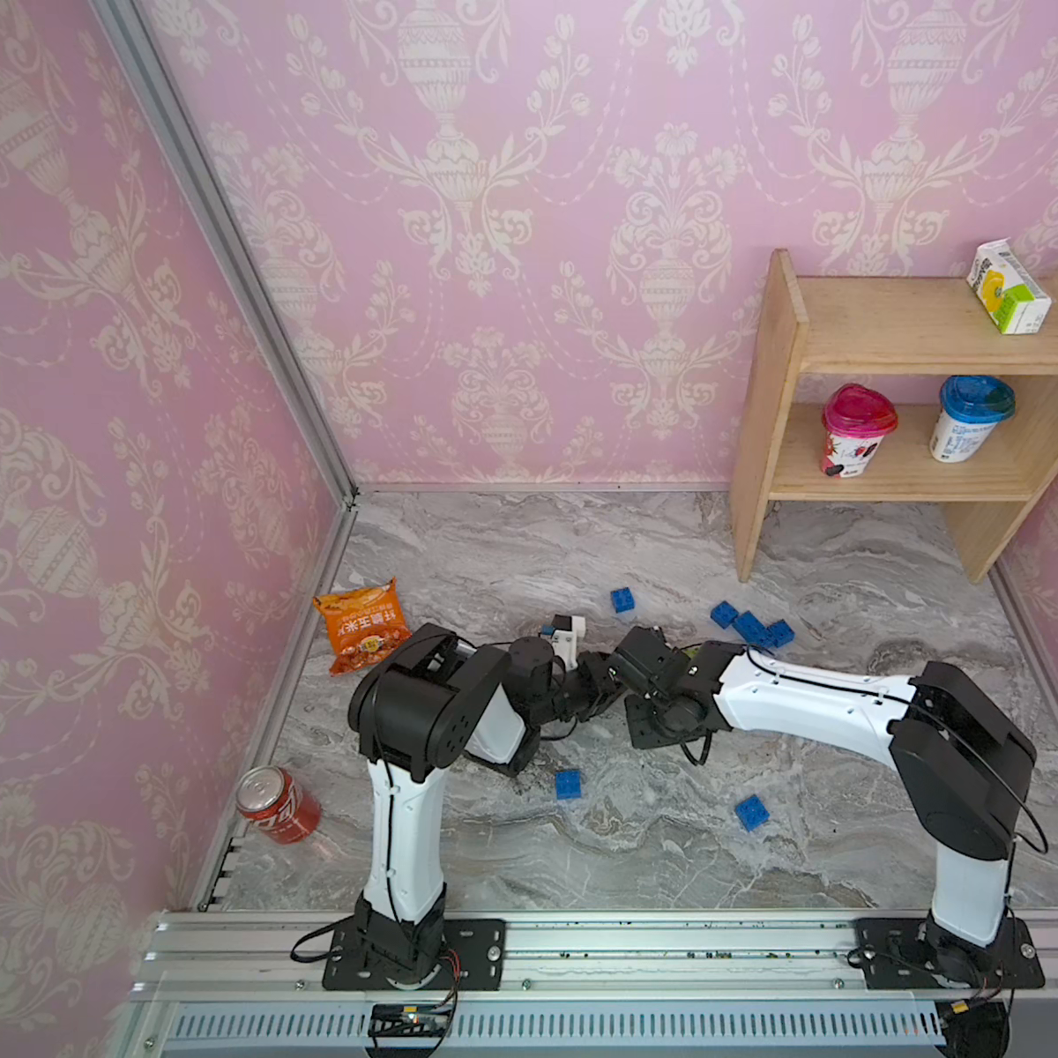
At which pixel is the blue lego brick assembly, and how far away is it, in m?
(778, 633), 1.008 m
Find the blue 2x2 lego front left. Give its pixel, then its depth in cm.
(570, 786), 86.2 cm
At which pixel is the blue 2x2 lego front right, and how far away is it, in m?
(751, 813), 0.838 m
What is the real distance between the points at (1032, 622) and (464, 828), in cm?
95.8
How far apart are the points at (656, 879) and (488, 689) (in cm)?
38.6
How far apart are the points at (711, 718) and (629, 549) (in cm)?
53.0
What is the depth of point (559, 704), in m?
0.860
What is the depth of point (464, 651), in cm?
64.9
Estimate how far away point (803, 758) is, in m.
0.904
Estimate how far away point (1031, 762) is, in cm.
51.3
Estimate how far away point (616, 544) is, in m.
1.147
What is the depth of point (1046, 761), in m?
0.900
